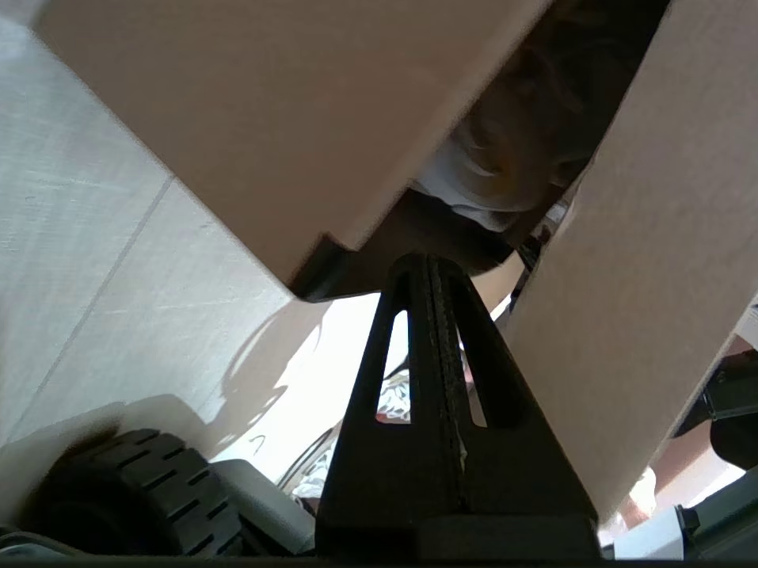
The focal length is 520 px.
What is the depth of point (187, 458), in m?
0.322
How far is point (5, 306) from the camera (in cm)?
22.1
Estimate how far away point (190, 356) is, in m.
0.364
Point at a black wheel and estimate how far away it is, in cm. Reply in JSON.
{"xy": [131, 500], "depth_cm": 28.8}
